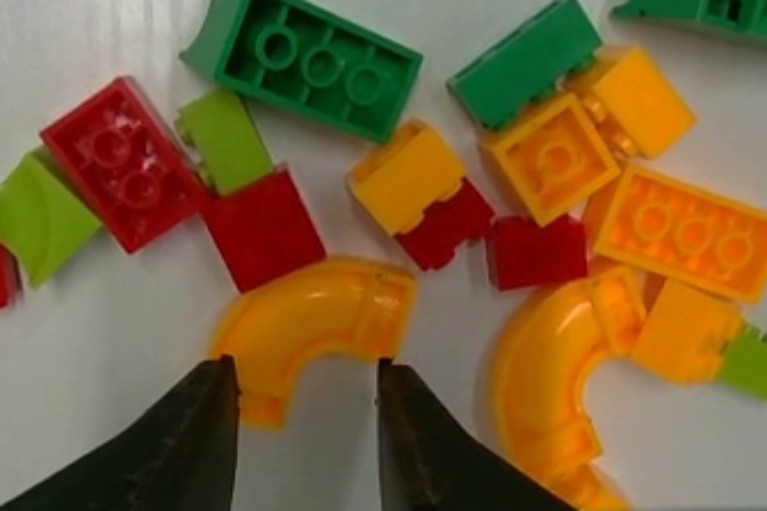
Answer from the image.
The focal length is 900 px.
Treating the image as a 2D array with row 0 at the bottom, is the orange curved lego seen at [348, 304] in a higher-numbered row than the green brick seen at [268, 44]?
No
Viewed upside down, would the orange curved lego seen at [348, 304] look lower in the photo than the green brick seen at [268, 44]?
No
